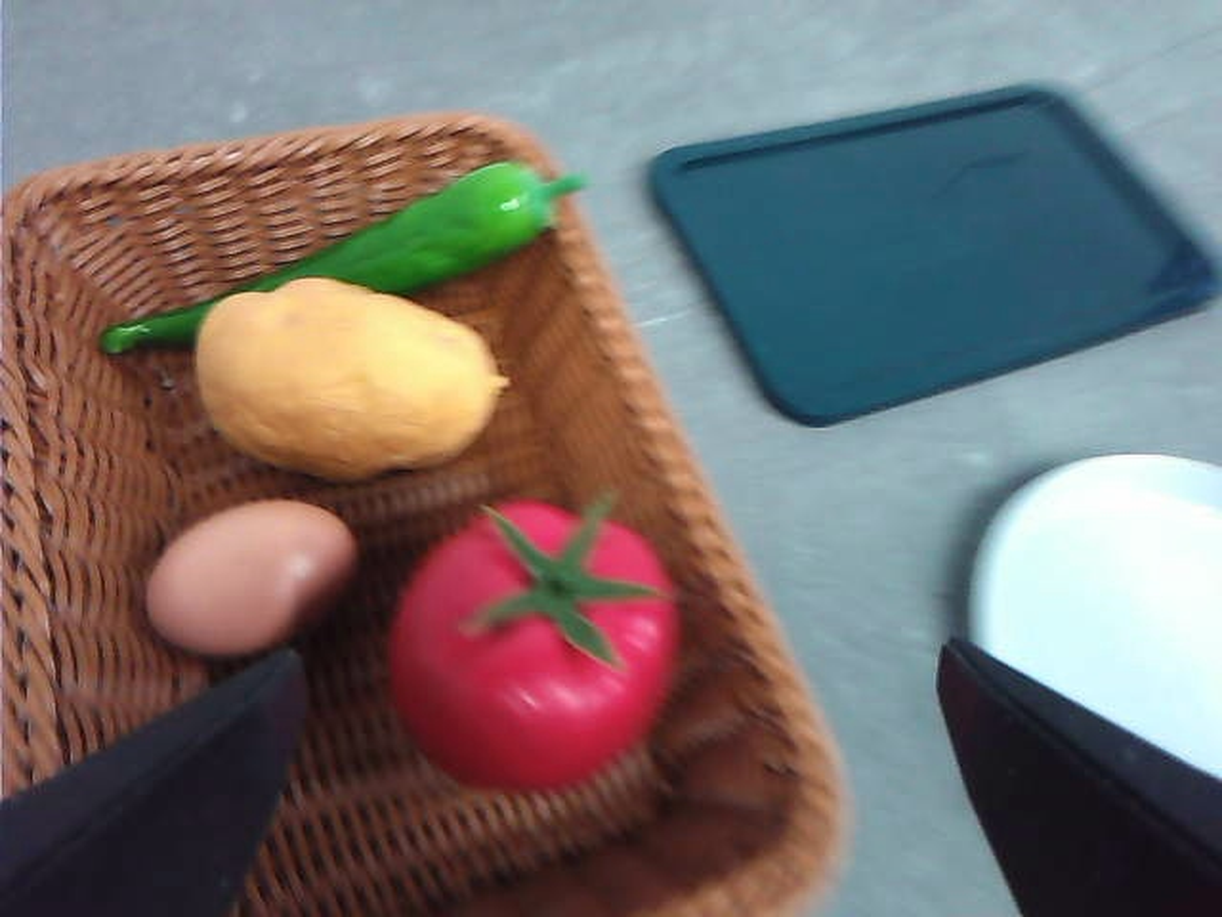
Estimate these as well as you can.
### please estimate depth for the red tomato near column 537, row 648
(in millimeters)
That's 221 millimeters.

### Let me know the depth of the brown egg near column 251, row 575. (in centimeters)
Depth: 25.4 centimeters.

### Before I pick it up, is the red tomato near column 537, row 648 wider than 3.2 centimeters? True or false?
True

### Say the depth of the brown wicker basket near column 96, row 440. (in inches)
Around 10.9 inches.

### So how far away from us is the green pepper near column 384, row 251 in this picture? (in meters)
Estimated at 0.316 meters.

